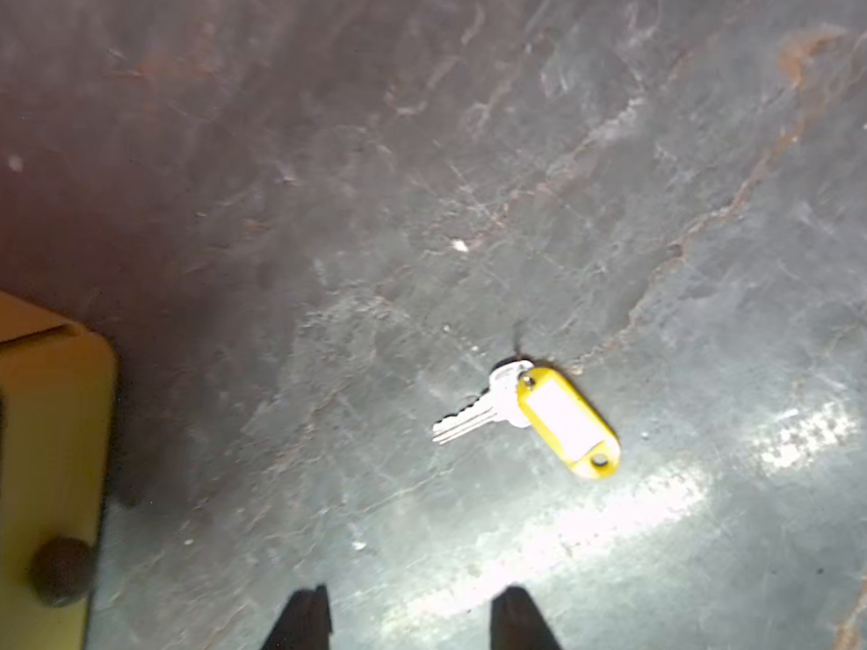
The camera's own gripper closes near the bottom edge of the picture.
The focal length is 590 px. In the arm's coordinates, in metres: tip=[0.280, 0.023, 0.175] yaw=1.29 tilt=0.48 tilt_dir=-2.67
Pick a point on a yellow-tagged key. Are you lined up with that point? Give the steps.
Yellow-tagged key: at (560, 415)
Spot straight below the gripper: (532, 380)
Gap right in the image ≈ 0.011 m
Gap up in the image ≈ -0.012 m
Image right, in the arm's axes = (cos(yaw), sin(yaw)) = (cos(1.29), sin(1.29)) = (0.277, 0.961)
Image up, in the arm's axes = (-sin(yaw), cos(yaw)) = (-0.961, 0.277)
Move = gap right * image right + gap up * image up = 0.011 * (0.277, 0.961) + (-0.012) * (-0.961, 0.277) = (0.015, 0.007) m
Goal = tip + move = (0.280, 0.023) + (0.015, 0.007) = (0.295, 0.030) m
Length of the move = sqrt(0.015^2 + 0.007^2) = 0.017 m
Lined up (within 0.02 m)? 0.017 < 0.02, so yes
